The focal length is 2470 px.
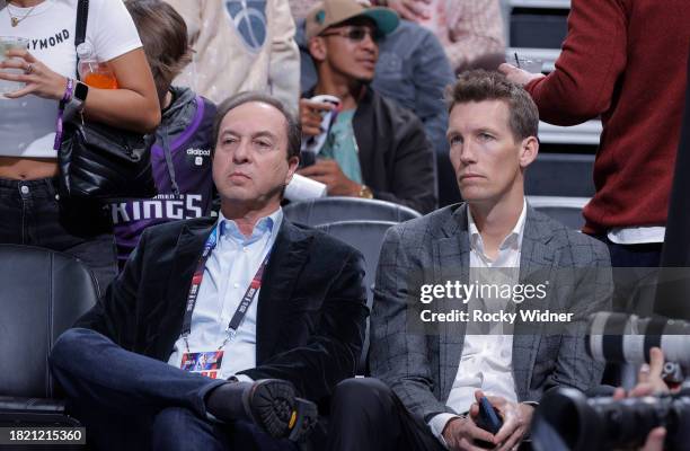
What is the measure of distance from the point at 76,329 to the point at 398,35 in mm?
4768

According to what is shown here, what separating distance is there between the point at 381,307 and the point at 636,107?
0.92 metres

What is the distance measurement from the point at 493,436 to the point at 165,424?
801 millimetres

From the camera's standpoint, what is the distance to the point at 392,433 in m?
6.05

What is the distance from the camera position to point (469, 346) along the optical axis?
21.0ft

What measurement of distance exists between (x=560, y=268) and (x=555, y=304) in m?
0.11

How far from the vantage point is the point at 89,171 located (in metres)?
7.00

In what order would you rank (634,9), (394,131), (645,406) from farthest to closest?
(394,131), (634,9), (645,406)

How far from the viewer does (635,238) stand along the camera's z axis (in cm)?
630

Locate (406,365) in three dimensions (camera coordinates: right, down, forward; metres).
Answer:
(0.16, 0.36, 6.38)

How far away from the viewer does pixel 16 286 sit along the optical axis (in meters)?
7.08

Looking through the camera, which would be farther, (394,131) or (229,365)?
(394,131)

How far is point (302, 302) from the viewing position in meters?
6.63

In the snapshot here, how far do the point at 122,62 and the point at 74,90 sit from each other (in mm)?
333

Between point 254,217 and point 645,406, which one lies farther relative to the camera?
point 254,217

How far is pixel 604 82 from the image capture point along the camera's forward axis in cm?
621

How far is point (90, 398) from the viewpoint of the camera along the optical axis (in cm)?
644

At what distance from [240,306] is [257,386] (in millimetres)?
1087

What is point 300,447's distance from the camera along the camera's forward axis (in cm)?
614

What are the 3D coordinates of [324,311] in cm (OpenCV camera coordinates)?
(-6, 23, 663)

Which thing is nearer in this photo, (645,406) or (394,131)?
(645,406)

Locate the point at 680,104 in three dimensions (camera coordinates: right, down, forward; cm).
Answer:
(83, -30, 613)

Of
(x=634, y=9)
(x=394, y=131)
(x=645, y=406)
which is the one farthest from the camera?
(x=394, y=131)
